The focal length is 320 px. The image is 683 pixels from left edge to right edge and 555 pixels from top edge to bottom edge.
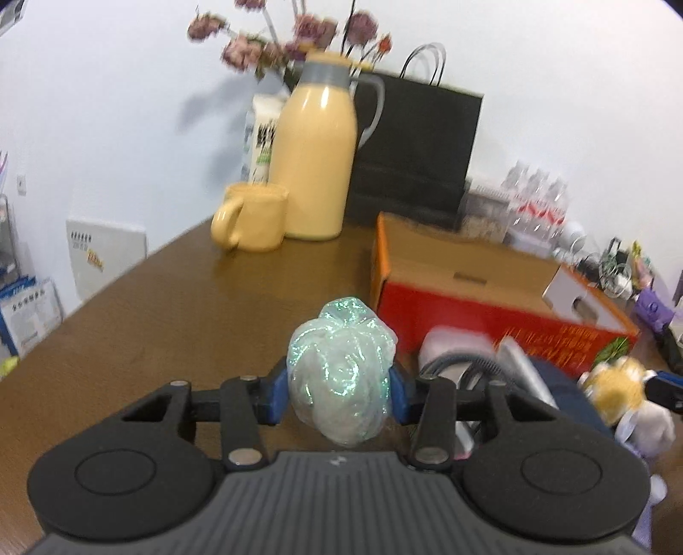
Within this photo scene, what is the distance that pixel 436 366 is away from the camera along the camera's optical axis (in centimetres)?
19.6

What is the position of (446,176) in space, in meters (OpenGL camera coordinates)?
(0.213, 0.216, -0.585)

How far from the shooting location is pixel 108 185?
30.37 inches

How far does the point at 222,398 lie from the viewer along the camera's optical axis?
0.279 feet

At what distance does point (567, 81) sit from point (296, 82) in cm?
67.8

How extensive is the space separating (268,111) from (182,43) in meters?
0.44

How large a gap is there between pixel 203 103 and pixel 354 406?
821mm

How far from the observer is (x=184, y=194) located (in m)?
0.77

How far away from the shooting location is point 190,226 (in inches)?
31.80

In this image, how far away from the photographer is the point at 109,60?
0.59 m

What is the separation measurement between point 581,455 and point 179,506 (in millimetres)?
81

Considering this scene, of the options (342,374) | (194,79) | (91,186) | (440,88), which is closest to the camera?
(342,374)

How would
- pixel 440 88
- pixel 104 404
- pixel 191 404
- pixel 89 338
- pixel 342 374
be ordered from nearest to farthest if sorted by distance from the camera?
1. pixel 191 404
2. pixel 342 374
3. pixel 104 404
4. pixel 89 338
5. pixel 440 88

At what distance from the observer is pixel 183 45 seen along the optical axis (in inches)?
23.13

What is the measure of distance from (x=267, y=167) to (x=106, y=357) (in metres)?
0.44

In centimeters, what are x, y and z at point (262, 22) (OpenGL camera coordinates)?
(-18.5, 63.2, -55.7)

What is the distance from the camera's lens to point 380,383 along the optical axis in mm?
125

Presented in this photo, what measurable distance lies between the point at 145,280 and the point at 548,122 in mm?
885

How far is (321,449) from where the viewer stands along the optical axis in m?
0.18

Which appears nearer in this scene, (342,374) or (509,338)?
(342,374)

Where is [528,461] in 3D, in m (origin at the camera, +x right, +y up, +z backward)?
(0.040, -0.037, -0.051)

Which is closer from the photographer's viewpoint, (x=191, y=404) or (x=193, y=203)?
(x=191, y=404)

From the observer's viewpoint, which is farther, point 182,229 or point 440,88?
point 182,229
